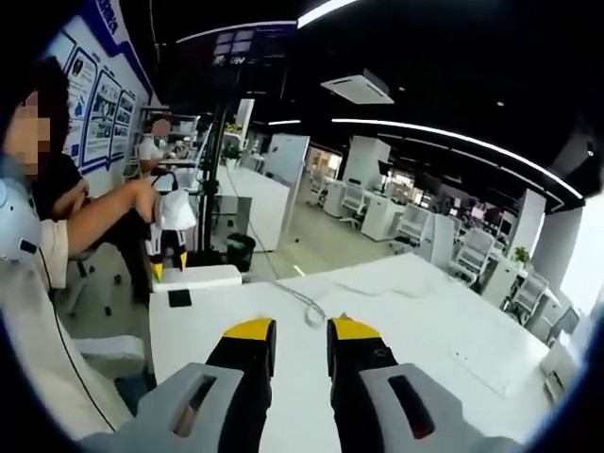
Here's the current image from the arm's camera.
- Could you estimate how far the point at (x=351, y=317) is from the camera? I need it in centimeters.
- 43.3 centimeters, roughly.
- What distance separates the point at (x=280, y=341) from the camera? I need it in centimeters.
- I'd estimate 32.7 centimeters.
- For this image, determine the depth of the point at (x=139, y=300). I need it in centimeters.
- Close to 101.8 centimeters.
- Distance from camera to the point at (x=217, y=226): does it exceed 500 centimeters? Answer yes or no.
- No
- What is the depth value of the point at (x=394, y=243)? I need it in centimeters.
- Roughly 358.7 centimeters from the viewpoint.
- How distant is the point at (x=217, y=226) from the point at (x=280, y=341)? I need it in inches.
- Just about 89.7 inches.
